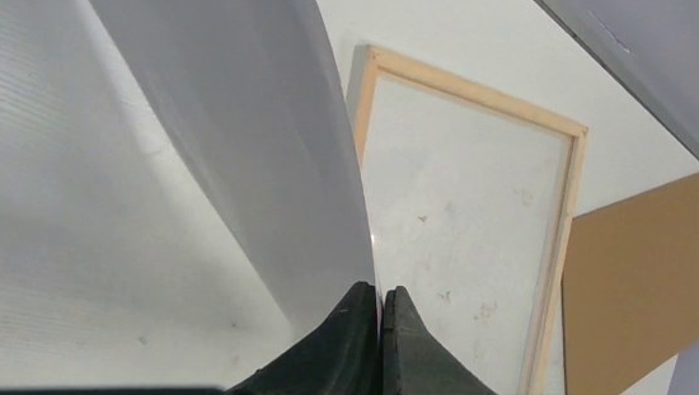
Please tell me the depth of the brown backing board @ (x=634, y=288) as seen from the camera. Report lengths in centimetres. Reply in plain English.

The z-distance from the camera to the brown backing board @ (x=634, y=288) is 78.9 centimetres.

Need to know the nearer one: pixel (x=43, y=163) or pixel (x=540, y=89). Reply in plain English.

In the comparison between pixel (x=43, y=163) and pixel (x=540, y=89), the closer to the camera is pixel (x=43, y=163).

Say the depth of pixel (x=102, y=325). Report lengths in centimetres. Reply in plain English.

The camera's distance to pixel (x=102, y=325) comes out to 41.5 centimetres.

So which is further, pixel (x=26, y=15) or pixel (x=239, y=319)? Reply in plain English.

For pixel (x=26, y=15) versus pixel (x=239, y=319), the deeper object is pixel (x=239, y=319).

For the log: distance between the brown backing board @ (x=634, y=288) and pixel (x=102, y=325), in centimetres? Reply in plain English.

The distance from the brown backing board @ (x=634, y=288) to pixel (x=102, y=325) is 72.1 centimetres.

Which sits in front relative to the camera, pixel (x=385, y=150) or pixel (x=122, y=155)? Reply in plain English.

Of pixel (x=385, y=150) and pixel (x=122, y=155), nearest the camera position is pixel (x=122, y=155).

